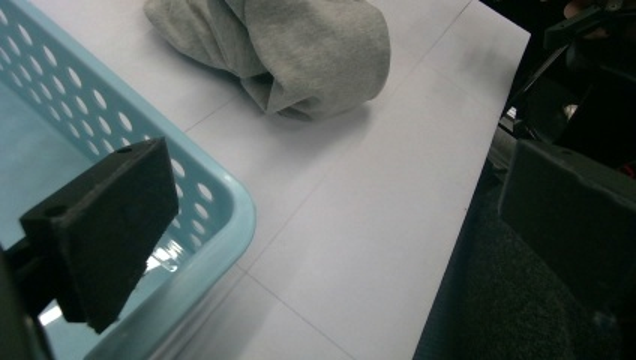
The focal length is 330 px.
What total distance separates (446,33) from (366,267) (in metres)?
0.350

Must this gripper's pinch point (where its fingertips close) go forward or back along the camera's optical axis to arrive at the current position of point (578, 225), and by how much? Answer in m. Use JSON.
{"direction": "back", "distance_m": 0.040}

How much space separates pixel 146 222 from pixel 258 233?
126 mm

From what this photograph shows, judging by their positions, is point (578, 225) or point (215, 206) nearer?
point (578, 225)

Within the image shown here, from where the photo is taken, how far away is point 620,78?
338mm

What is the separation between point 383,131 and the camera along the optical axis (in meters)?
0.283

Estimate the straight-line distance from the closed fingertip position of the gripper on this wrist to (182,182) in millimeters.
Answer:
66

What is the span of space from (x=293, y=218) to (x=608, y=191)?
16.8cm

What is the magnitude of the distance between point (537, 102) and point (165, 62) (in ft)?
3.216

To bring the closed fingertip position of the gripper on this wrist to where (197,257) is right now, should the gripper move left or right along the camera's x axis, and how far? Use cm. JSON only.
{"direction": "left", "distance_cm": 4.2}

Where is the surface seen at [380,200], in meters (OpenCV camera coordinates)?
(0.046, 0.015, 0.243)

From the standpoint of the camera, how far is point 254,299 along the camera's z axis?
0.178 meters

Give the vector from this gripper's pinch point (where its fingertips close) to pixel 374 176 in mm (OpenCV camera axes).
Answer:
(39, 2, 145)

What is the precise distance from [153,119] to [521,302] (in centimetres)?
24.2

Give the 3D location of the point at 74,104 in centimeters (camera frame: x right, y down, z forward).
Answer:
(-11.4, -3.5, 15.0)

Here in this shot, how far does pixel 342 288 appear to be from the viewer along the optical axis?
0.647 ft

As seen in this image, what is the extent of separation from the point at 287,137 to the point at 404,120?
0.391 ft

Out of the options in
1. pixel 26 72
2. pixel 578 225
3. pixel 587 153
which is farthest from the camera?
pixel 587 153

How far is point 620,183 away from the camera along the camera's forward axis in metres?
0.065

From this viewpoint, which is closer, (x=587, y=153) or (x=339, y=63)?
(x=339, y=63)

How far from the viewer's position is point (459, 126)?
12.83 inches

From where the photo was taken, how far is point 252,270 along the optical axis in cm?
18.6

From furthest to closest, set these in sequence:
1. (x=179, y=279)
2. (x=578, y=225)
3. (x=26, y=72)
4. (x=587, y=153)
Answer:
(x=587, y=153)
(x=26, y=72)
(x=179, y=279)
(x=578, y=225)

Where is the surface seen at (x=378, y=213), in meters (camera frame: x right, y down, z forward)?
(0.044, 0.024, 0.235)

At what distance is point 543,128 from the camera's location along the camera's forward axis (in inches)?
32.99

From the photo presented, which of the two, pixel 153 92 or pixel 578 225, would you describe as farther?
pixel 153 92

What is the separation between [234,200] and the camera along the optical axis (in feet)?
0.376
